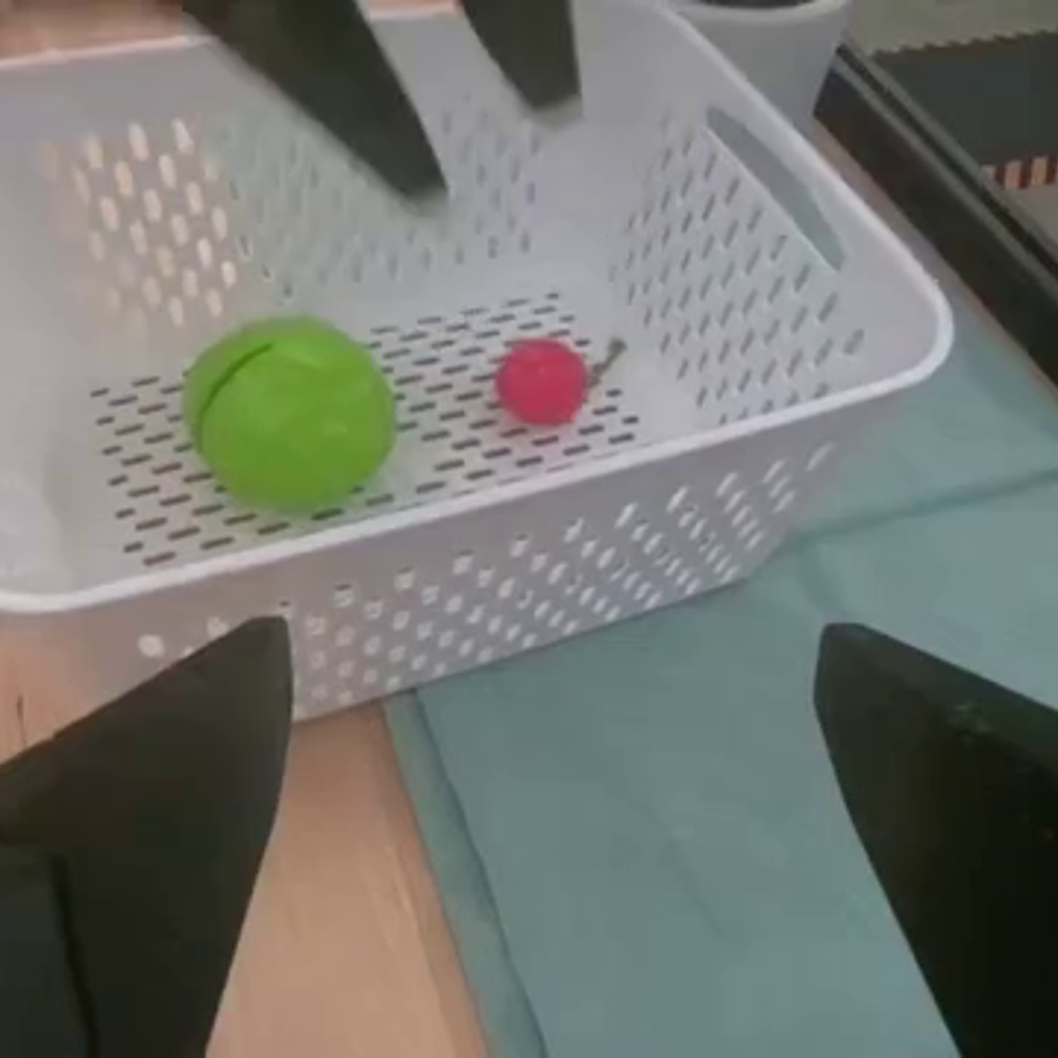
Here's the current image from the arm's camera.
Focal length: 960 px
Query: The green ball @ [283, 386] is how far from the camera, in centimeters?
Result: 22.1 centimeters or so.
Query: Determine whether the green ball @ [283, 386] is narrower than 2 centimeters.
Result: no
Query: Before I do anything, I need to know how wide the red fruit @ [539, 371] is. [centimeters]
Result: 2.5 centimeters wide.
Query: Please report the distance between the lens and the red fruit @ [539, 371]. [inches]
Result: Roughly 10.3 inches.
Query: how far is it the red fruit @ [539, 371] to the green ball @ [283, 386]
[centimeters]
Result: About 7.4 centimeters apart.
